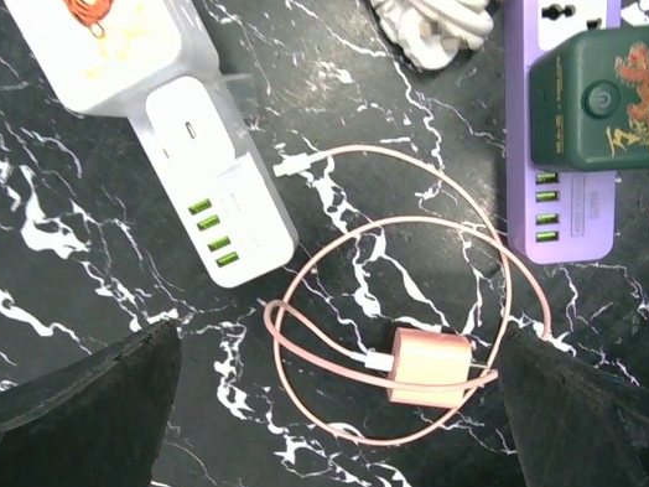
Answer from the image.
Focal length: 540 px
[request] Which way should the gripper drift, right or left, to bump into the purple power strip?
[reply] Right
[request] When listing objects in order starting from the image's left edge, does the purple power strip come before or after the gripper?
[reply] After
